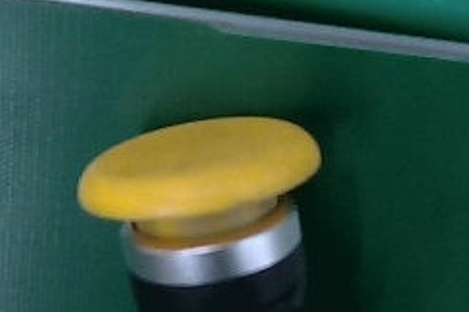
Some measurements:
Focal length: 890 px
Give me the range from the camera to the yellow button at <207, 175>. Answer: 5.6 inches, roughly.
